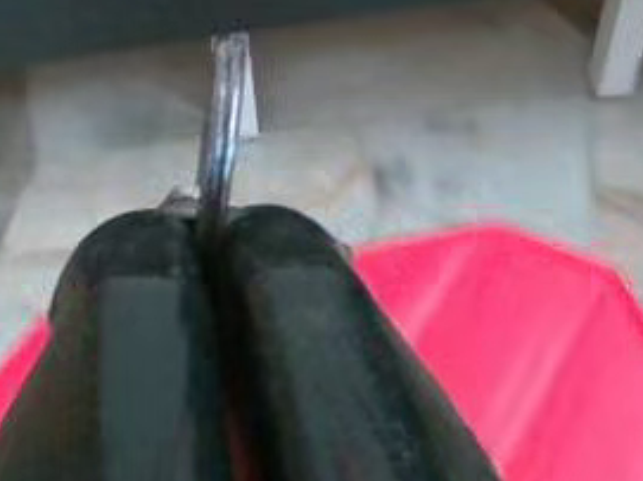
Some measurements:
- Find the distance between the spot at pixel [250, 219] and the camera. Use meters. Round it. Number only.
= 0.09
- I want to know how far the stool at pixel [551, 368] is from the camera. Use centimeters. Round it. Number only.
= 36
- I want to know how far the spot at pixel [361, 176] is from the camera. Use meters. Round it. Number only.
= 1.02
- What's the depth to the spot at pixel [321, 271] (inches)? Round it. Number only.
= 3
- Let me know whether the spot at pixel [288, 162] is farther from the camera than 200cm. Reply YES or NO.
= NO
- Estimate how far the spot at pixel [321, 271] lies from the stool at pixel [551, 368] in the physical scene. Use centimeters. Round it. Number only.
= 29
